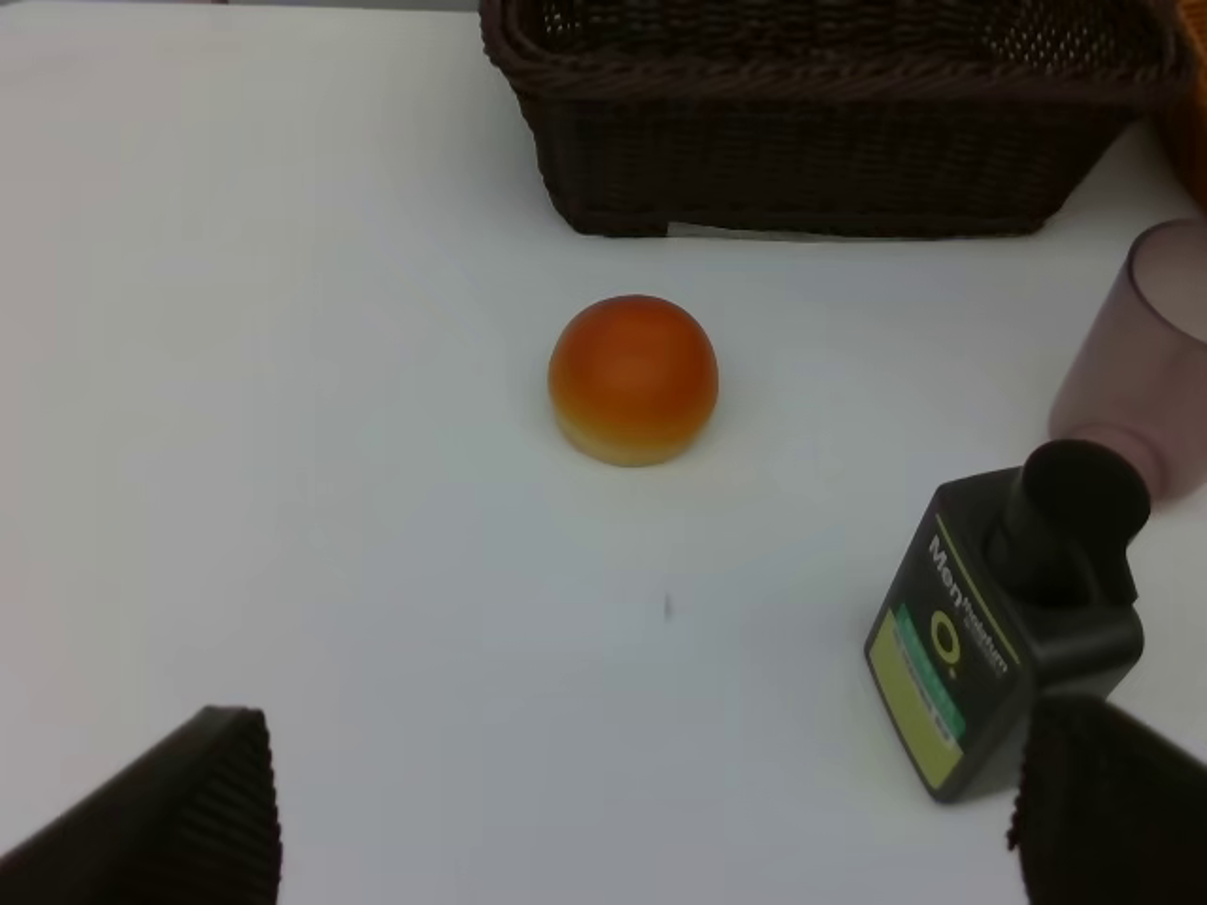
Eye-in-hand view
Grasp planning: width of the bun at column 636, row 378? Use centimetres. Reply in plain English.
For the bun at column 636, row 378, the width is 6.4 cm.
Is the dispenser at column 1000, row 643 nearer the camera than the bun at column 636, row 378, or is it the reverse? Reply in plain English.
Comparing the dispenser at column 1000, row 643 and the bun at column 636, row 378, the smaller distance from the camera belongs to the dispenser.
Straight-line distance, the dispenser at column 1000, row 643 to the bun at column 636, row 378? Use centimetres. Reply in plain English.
Taking depth into account, the dispenser at column 1000, row 643 and the bun at column 636, row 378 are 16.6 cm apart.
